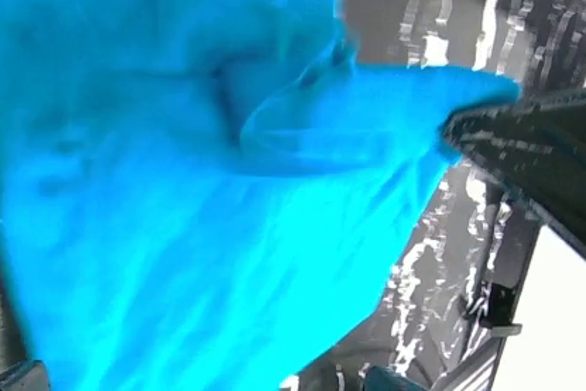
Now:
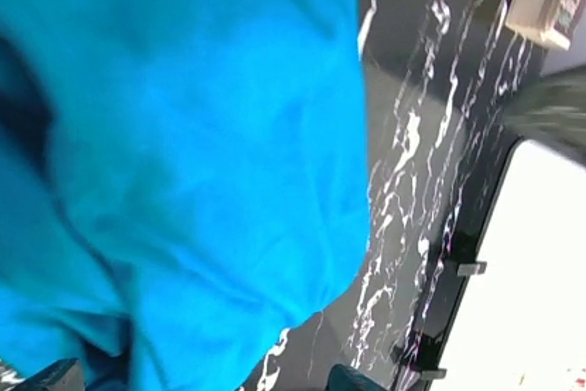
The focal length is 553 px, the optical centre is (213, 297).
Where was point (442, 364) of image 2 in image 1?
[517, 319]
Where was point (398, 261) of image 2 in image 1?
[442, 210]
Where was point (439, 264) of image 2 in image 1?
[504, 207]
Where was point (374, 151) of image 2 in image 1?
hidden
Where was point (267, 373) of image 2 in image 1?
hidden
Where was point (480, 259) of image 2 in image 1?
hidden
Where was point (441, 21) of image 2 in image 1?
out of view
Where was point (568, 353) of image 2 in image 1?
out of view
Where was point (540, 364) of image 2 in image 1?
out of view
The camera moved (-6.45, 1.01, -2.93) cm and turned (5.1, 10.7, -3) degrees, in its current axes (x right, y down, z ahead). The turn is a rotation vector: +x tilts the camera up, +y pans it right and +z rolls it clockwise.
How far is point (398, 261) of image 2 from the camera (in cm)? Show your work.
Match in image 1: (442, 210)
Lens distortion: small
With the camera's turn undone = (442, 210) rotated by (-5.1, -10.7, 3) degrees = (330, 272)
Parallax in x = 330 - 398 = -68 px
Pixels from centre = 330 - 213 = 117 px
Depth = (focal length × move right - pixels from centre × move ahead) / parallax = (553 × (-6.45) - 117 × (-2.93)) / (-68) = (-3566.85 - (-342.81)) / (-68) = -3224.04 / (-68) = 47.4 cm
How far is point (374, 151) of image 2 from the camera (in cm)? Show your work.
Match in image 1: hidden, so can't triangulate
Estimated depth ≈ 35.8 cm
